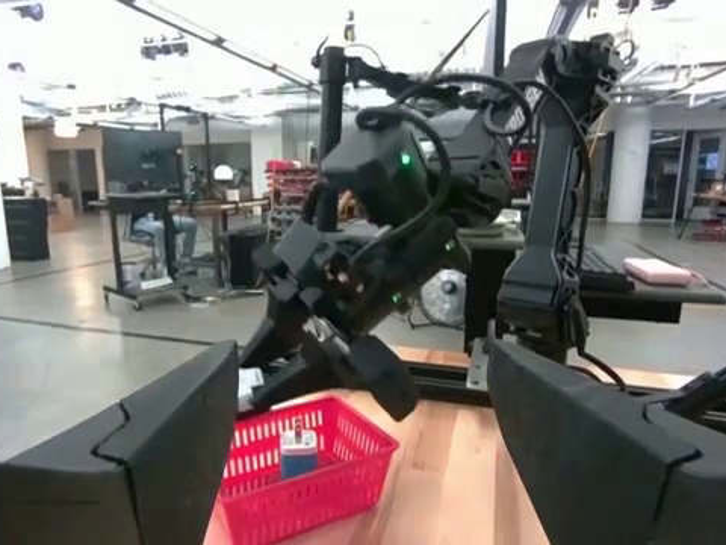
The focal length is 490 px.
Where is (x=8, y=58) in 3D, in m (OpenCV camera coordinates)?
(-3.330, -2.014, 4.300)

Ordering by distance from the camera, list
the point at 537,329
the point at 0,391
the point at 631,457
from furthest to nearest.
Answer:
1. the point at 0,391
2. the point at 537,329
3. the point at 631,457

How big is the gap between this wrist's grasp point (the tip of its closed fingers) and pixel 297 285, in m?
0.283

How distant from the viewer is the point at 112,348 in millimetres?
2991

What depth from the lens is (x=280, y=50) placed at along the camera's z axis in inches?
176.50

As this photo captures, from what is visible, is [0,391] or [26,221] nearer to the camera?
[0,391]

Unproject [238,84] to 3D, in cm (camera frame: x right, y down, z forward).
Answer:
(-122.6, -184.0, 469.7)

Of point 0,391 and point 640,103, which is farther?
point 640,103

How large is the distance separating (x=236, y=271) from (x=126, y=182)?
44.09 inches

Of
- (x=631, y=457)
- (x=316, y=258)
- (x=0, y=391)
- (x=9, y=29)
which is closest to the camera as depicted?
(x=631, y=457)

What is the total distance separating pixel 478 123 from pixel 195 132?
15.879 ft

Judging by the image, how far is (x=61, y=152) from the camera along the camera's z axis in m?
4.912

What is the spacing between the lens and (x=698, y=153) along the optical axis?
188.28 inches

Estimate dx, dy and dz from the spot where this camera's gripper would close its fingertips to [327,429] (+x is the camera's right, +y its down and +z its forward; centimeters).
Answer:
(-3.6, 13.1, 36.1)

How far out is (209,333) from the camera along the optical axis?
3.233 m

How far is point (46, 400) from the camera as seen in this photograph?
7.486ft

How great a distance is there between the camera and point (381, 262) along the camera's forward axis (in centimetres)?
36.9

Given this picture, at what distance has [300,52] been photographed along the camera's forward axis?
4.503 meters

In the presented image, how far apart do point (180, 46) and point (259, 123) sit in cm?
101.3

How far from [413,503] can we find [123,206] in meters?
3.808

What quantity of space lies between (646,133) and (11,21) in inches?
232.56

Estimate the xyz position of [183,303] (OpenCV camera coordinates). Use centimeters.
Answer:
(-148.9, 25.6, 393.9)

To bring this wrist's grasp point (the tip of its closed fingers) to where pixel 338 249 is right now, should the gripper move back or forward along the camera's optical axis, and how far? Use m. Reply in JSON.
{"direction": "forward", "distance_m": 0.251}

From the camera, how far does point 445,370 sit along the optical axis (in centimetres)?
64.8

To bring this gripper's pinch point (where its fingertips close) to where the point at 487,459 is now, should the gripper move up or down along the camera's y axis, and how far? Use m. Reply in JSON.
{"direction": "down", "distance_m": 0.162}

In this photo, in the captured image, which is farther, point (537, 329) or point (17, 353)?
point (17, 353)

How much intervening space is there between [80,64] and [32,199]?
1.434 metres
